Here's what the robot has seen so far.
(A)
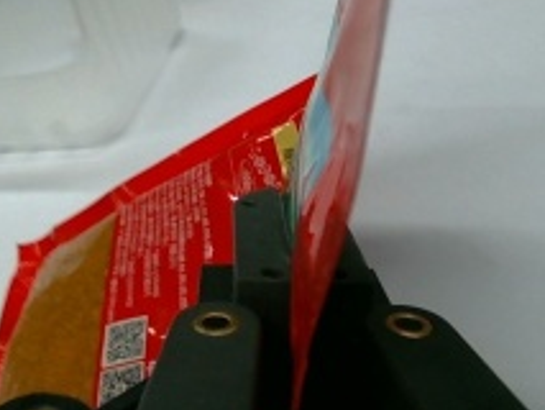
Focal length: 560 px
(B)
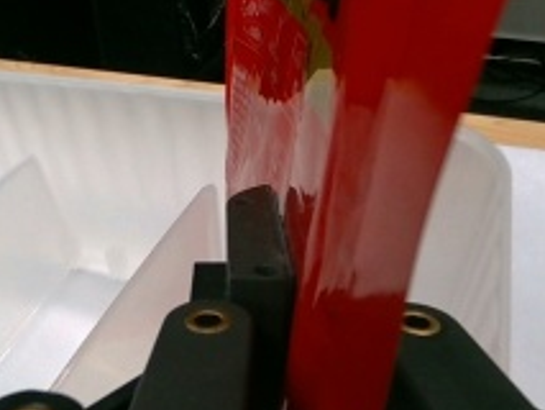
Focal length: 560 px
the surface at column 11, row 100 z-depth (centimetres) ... 22
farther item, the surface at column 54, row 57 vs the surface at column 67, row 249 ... surface at column 54, row 57
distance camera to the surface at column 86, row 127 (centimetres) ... 21
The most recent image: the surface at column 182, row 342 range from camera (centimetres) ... 7
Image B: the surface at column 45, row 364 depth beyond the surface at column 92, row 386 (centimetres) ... 7
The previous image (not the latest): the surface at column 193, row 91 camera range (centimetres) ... 31
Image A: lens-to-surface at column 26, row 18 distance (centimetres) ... 33
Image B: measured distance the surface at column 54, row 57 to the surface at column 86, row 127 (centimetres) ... 139
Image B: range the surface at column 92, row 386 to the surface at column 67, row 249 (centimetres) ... 12
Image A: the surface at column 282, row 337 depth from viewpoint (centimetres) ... 8
